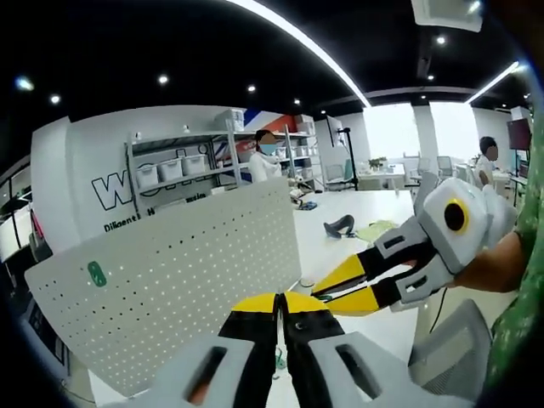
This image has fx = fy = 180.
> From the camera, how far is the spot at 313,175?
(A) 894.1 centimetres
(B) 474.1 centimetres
(B)
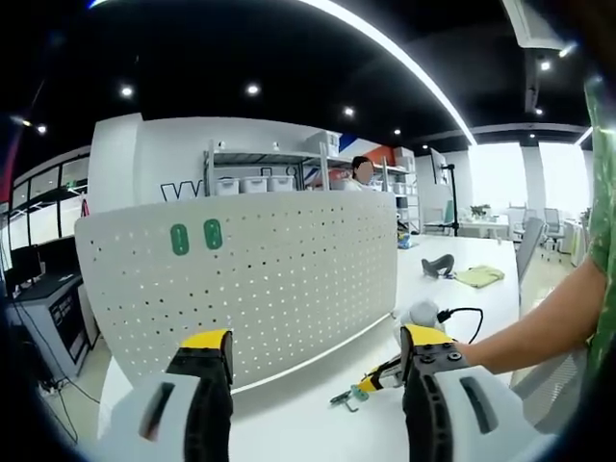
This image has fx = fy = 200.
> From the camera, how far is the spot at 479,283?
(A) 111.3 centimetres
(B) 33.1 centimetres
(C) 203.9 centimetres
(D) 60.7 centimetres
(D)
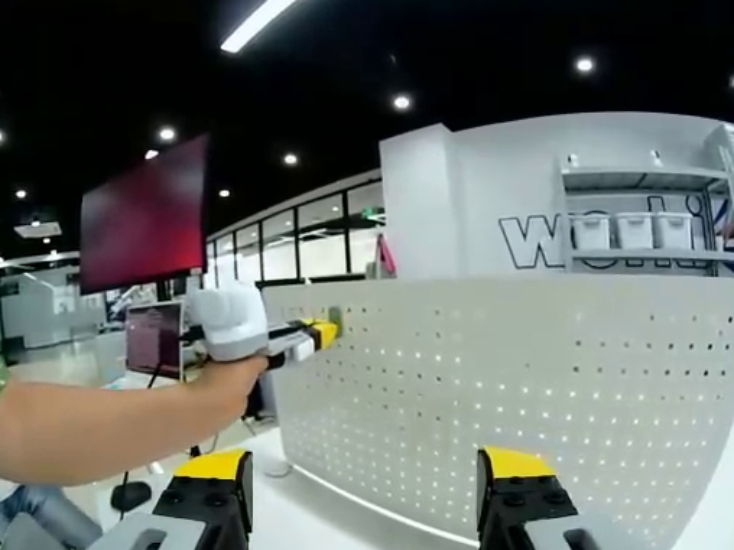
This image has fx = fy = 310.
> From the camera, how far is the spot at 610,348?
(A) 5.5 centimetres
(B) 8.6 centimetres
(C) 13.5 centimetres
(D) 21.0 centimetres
(D)
